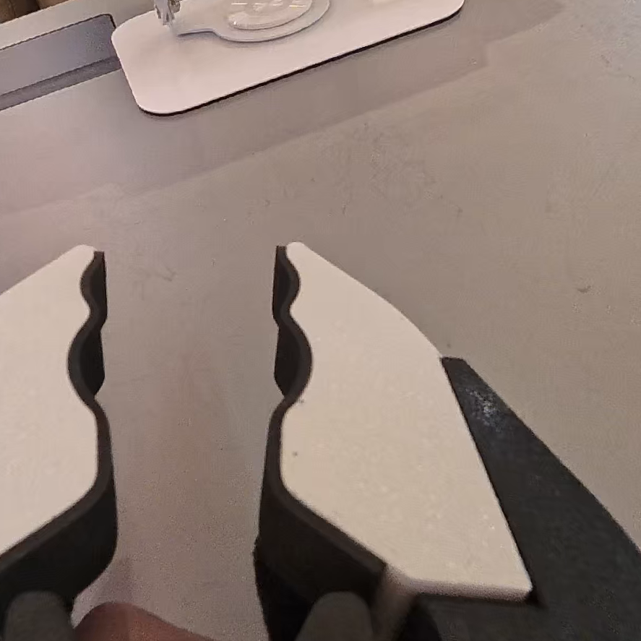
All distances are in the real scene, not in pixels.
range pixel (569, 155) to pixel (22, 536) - 29.0 centimeters
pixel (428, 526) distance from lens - 7.3 centimeters
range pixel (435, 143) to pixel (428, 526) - 26.5 centimeters
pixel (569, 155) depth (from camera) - 29.3 centimeters
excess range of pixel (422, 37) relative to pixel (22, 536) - 31.7 centimeters
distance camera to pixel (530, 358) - 22.5 centimeters
